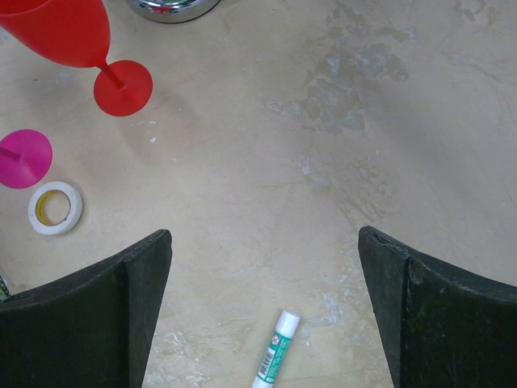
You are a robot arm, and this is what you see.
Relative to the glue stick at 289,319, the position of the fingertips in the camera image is higher.
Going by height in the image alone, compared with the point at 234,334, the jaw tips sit higher.
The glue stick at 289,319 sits 202mm from the gripper's fingertips.
